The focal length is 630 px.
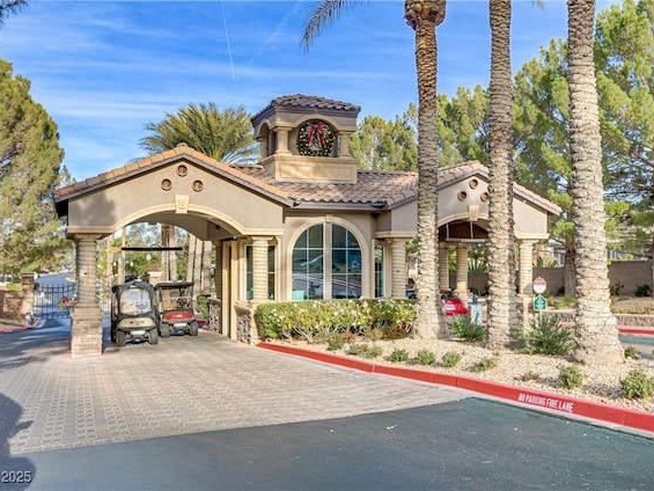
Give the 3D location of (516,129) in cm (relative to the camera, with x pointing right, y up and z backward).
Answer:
(947, 581, -3123)

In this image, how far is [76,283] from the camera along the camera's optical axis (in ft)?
52.3

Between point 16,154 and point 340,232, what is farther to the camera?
point 16,154

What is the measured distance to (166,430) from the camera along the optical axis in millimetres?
8198

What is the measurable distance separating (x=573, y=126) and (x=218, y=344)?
11.3m

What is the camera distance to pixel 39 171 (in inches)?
1234

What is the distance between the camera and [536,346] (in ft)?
40.0

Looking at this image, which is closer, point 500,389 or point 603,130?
point 500,389

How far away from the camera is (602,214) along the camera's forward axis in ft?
36.1

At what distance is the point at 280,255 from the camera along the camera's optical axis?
18711mm

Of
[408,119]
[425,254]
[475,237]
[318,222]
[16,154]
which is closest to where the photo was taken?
[425,254]

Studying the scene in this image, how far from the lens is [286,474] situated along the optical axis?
6300 millimetres

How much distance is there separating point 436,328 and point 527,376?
4701 mm

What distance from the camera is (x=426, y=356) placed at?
12.1 meters

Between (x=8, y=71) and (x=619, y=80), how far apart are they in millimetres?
28208

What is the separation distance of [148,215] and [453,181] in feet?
30.1

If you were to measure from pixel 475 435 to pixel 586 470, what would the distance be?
1.58 meters

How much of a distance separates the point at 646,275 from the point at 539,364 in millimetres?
21578

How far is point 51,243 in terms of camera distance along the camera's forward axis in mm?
31799

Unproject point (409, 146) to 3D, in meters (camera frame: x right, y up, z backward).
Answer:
(5.86, 7.05, -44.69)

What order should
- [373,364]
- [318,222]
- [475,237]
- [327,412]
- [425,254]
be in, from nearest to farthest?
[327,412] < [373,364] < [425,254] < [318,222] < [475,237]

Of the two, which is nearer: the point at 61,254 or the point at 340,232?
the point at 340,232

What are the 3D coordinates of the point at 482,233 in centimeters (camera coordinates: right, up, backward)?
(585, 46, -2363)
